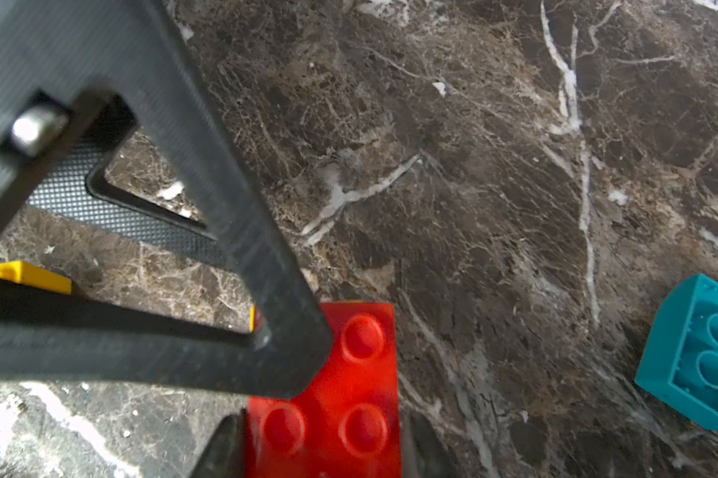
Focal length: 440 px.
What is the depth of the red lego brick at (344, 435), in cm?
8.4
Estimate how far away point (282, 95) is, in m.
0.23
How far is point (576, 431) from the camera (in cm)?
18.4
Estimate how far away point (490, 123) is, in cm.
23.1
